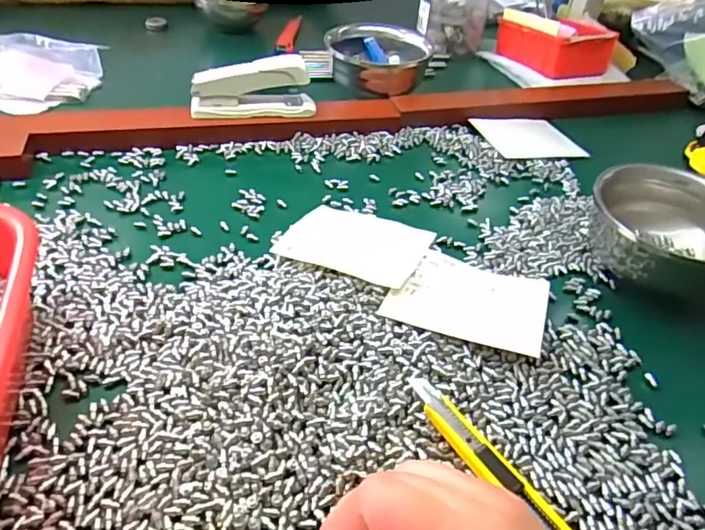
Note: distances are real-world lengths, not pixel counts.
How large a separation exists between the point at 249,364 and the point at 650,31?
27.12 inches

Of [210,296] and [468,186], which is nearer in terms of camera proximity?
[210,296]

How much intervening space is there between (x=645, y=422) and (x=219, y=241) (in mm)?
332

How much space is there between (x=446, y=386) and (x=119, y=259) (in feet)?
0.860

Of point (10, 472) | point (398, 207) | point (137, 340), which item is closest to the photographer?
point (10, 472)

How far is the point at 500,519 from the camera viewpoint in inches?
7.36

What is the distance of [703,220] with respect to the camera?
0.422 meters

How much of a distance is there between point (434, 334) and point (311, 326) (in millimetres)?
84

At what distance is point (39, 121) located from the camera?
0.552m

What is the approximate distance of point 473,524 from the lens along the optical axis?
182mm

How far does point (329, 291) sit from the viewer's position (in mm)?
390

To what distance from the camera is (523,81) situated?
70.5 cm

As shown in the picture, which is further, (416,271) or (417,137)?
(417,137)

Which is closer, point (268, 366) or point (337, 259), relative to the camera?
point (268, 366)

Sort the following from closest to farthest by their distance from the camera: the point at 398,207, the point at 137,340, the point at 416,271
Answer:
the point at 137,340 → the point at 416,271 → the point at 398,207

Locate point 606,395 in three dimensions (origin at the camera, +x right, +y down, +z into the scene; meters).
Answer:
(0.164, 0.084, 0.344)

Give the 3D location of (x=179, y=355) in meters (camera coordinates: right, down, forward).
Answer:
(-0.111, 0.058, 0.341)

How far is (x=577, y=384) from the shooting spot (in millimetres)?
350

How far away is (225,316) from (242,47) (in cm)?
59.0

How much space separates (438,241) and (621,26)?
0.558 meters

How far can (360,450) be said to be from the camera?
0.962 feet

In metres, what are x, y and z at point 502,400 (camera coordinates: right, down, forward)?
(0.094, 0.086, 0.336)

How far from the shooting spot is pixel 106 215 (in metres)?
0.451
